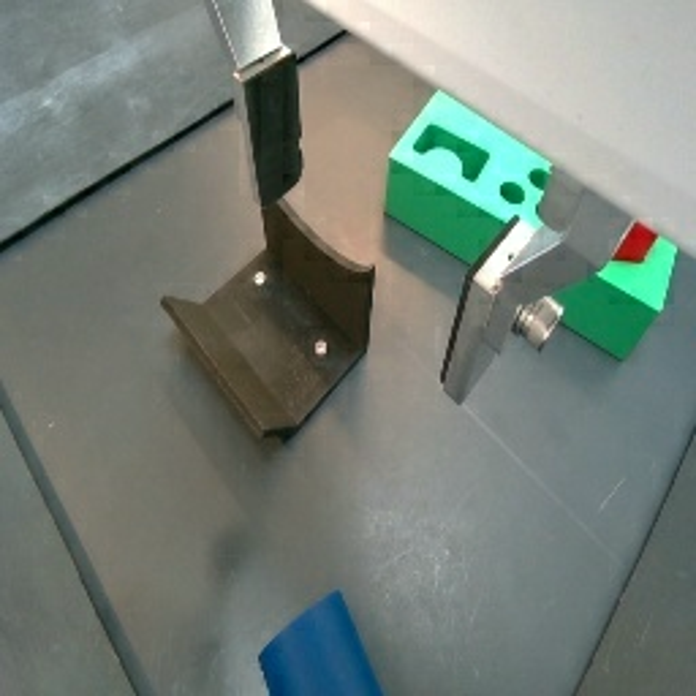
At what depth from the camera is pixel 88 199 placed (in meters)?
0.42

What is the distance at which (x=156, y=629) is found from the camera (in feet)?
0.84

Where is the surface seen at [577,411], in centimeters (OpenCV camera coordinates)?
(18.1, 3.7, 32.2)

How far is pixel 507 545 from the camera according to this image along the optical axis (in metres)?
0.28

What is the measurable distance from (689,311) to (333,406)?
31.7 cm

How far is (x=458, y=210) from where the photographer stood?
0.36m

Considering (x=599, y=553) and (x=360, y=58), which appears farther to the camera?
(x=360, y=58)

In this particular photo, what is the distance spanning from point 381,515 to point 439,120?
0.28 meters

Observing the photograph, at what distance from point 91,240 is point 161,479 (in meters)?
0.20

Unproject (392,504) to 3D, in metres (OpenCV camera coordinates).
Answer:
(0.036, 0.080, 0.289)

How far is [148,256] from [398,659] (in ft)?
1.05

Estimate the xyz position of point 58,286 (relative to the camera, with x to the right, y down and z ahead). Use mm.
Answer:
(-247, -40, 369)

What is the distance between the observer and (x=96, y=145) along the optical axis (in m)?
0.42

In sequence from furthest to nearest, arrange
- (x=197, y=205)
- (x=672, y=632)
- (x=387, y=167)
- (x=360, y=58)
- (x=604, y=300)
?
(x=360, y=58) → (x=387, y=167) → (x=197, y=205) → (x=604, y=300) → (x=672, y=632)

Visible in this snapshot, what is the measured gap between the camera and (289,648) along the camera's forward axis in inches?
8.69

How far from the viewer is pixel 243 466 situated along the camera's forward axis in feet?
0.98

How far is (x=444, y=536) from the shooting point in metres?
0.28

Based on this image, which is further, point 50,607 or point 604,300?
point 604,300

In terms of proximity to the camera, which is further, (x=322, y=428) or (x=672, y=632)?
(x=322, y=428)

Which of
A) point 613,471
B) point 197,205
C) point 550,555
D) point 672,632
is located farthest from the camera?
point 197,205

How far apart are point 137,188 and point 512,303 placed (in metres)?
0.41

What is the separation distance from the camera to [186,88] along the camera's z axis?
1.500ft
